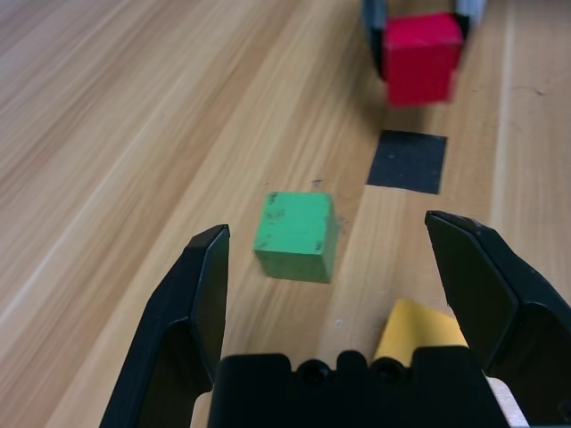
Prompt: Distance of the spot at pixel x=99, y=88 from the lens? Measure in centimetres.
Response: 39.6 cm

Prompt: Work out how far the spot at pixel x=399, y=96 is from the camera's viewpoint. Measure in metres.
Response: 0.214 m

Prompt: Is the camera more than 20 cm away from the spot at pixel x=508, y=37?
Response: yes

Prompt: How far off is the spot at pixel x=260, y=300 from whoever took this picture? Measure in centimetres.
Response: 21.8 cm

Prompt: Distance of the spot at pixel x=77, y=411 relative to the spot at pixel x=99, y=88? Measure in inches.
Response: 13.1 in

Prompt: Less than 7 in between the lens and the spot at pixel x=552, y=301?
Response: yes

